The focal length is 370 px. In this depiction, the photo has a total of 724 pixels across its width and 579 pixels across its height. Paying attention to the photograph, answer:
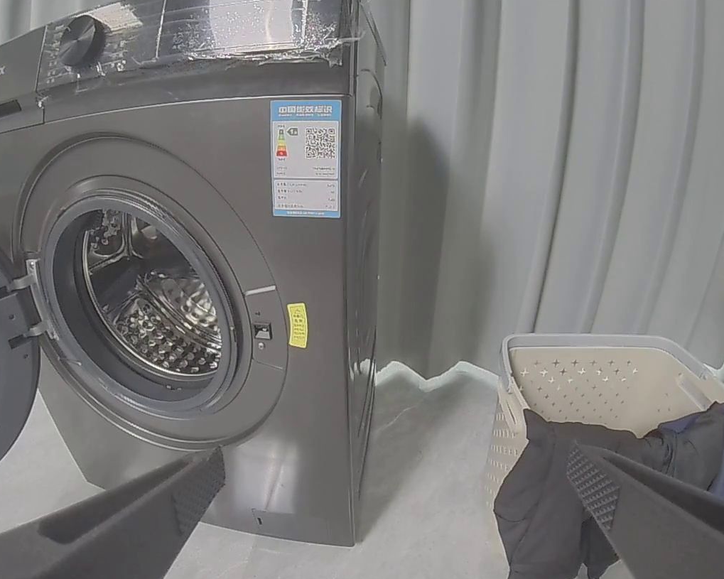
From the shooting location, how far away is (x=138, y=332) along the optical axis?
25.46 inches

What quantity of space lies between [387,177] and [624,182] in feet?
2.027

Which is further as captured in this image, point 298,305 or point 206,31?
point 298,305

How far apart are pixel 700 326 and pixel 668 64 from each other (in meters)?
0.868

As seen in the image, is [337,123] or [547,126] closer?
[337,123]

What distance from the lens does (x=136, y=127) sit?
1.103 feet

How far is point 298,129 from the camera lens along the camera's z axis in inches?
12.59

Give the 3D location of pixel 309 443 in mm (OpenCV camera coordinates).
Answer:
(-73, 209, 482)

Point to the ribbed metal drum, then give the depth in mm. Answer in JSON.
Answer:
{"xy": [138, 296], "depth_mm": 759}

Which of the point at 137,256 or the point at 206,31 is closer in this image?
the point at 206,31

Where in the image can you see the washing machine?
[190,262]

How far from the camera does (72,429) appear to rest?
58.0cm

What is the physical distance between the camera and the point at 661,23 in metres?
0.616

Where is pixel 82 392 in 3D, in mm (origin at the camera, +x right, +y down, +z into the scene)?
(-470, 178, 531)

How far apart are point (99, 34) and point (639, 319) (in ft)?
4.281

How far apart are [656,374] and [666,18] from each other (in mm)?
881

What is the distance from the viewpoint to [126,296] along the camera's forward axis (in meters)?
0.729

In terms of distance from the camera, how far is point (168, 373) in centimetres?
57.8

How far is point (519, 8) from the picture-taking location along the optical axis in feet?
2.250
